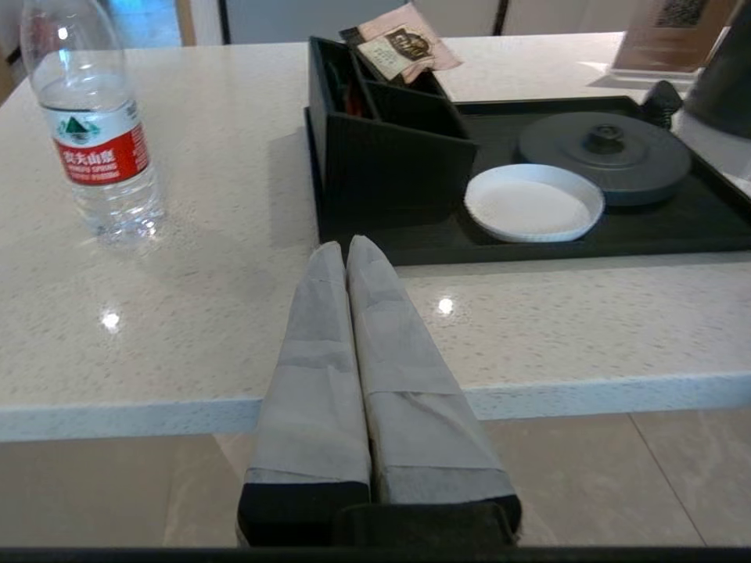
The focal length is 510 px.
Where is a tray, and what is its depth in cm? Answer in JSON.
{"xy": [696, 227], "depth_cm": 41.0}
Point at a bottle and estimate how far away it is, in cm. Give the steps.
Pixel: (98, 133)
Edges: (49, 130), (136, 106)
Size in the image = √((136 − 49)² + (130 − 106)²) = 90 px
True size ≈ 5.3 cm
Distance = focal length × true size / size in the image = 510 × 5.3 / 90 = 30.0 cm
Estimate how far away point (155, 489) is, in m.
1.002
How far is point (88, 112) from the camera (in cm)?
29.4
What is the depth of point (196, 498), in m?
1.106
